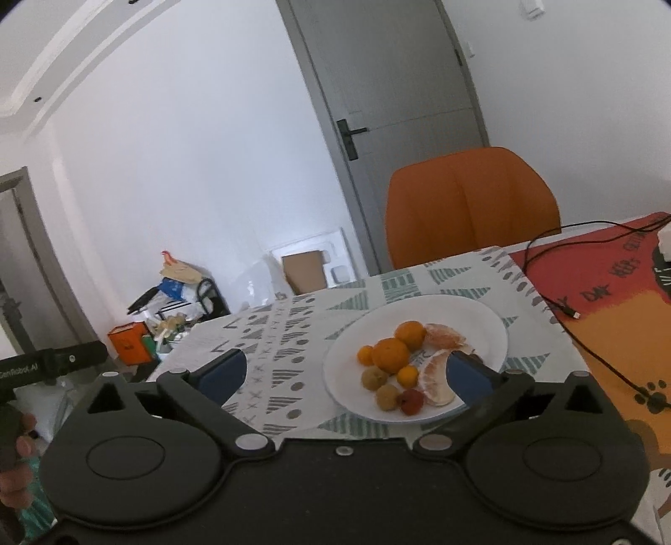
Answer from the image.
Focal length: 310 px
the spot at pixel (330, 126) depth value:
5 feet
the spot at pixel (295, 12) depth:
4 feet
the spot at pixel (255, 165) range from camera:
6 feet
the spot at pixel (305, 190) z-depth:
6 feet
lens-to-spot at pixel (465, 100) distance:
5 feet
